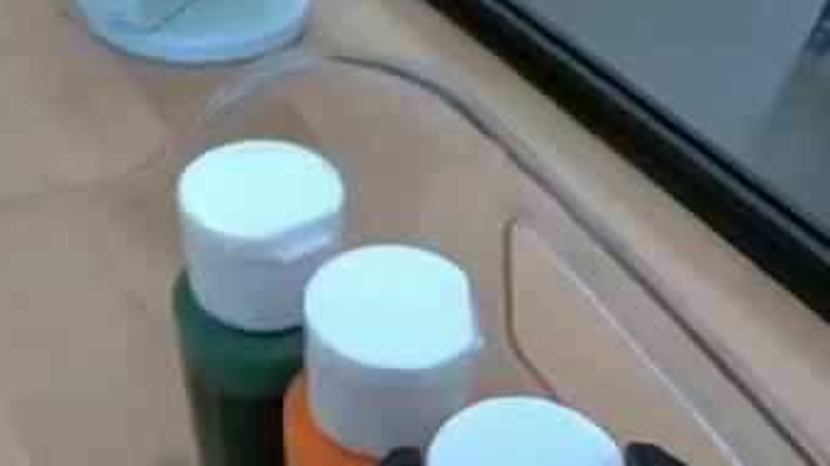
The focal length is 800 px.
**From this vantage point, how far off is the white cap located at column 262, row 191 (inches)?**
4.9 inches.

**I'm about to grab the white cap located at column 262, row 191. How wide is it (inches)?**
0.9 inches.

